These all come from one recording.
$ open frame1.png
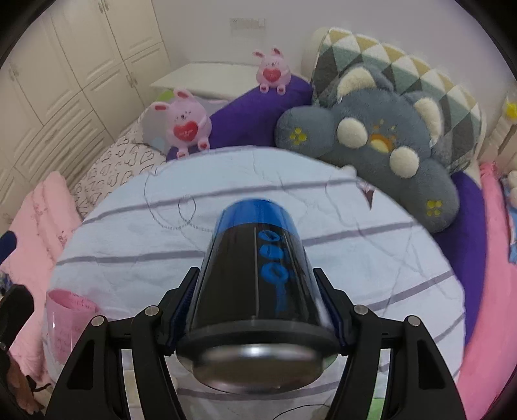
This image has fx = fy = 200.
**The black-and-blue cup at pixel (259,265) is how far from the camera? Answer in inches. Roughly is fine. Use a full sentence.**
From where the picture was taken, the black-and-blue cup at pixel (259,265) is about 3 inches away.

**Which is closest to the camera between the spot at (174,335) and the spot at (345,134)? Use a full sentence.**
Comparing the spot at (174,335) with the spot at (345,134), the nearer to the camera is the spot at (174,335).

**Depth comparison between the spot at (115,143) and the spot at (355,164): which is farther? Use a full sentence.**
Between the spot at (115,143) and the spot at (355,164), the object deeper in the scene is the spot at (115,143).

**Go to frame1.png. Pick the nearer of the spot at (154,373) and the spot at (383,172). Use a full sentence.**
Checking the spot at (154,373) against the spot at (383,172), the one with less depth is the spot at (154,373).

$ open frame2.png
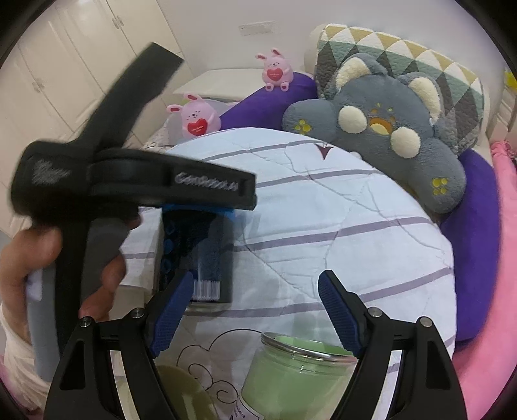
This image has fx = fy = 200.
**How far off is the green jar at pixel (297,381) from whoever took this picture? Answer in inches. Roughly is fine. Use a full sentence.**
Along the camera's viewing axis, the green jar at pixel (297,381) is 3 inches out.

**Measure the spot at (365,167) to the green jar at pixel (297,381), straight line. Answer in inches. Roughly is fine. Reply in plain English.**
Straight-line distance, the spot at (365,167) to the green jar at pixel (297,381): 8 inches.

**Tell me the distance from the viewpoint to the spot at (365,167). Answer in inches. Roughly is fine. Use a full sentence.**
From the viewpoint of this photo, the spot at (365,167) is 8 inches away.

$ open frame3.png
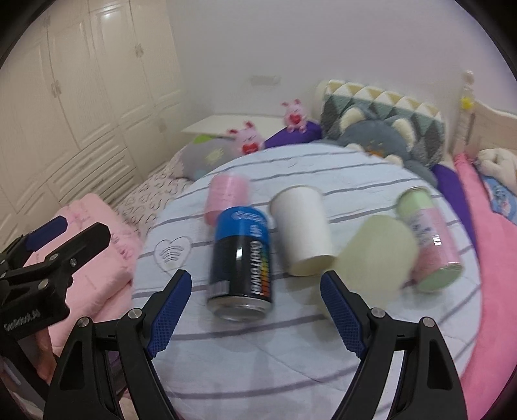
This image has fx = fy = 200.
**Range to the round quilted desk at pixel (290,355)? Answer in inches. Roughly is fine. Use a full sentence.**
Measured from the camera, the round quilted desk at pixel (290,355) is 6 inches away.

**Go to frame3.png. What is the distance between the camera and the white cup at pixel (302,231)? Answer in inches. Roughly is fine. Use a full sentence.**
The z-distance from the camera to the white cup at pixel (302,231) is 8 inches.

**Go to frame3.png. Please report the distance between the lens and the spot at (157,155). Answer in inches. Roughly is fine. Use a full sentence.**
Measured from the camera, the spot at (157,155) is 66 inches away.

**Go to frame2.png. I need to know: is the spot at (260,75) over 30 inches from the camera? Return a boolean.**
True

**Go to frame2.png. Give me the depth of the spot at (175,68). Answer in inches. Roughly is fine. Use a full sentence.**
The estimated depth of the spot at (175,68) from the camera is 3 inches.

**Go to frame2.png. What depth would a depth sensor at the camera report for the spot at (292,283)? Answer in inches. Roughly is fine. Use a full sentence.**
The camera is separated from the spot at (292,283) by 6 inches.

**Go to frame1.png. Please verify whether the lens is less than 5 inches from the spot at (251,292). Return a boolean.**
True

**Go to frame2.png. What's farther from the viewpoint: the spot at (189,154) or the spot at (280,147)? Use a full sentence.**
As for the spot at (189,154) and the spot at (280,147), the farther away is the spot at (189,154).

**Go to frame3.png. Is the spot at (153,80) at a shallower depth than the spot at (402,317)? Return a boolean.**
False

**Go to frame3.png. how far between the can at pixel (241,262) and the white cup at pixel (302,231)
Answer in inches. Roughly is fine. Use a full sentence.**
The distance separating the can at pixel (241,262) and the white cup at pixel (302,231) is roughly 3 inches.

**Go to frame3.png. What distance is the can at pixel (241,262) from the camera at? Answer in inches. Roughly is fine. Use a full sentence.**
The distance from the camera to the can at pixel (241,262) is 7 inches.

